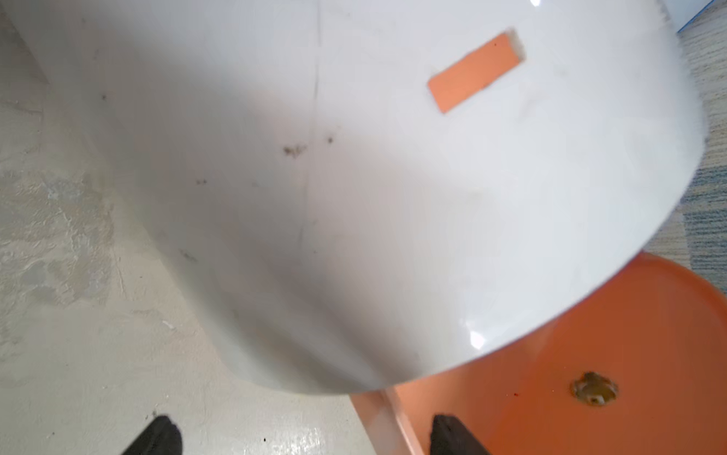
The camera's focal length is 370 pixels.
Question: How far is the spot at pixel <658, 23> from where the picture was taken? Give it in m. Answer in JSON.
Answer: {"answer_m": 0.111}

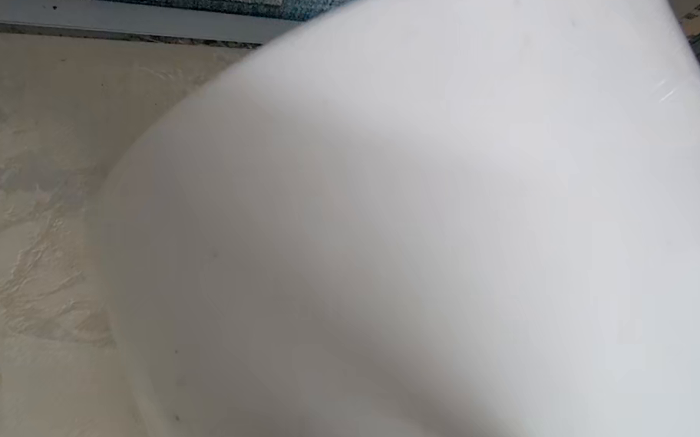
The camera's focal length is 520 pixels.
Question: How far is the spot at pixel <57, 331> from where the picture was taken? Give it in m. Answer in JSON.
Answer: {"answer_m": 0.270}

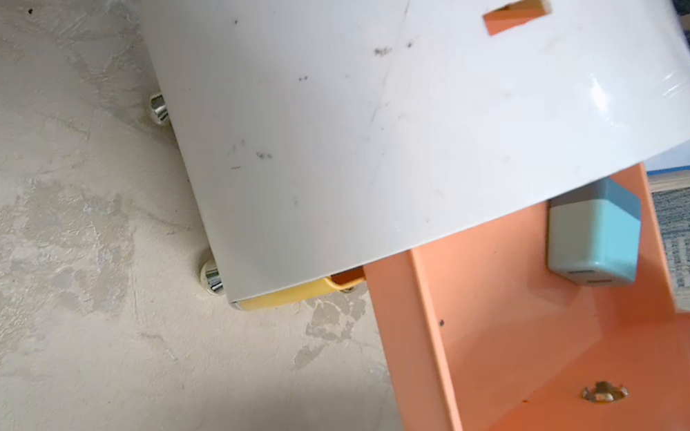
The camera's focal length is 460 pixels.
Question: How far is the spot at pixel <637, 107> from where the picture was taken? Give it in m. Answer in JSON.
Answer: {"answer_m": 0.187}

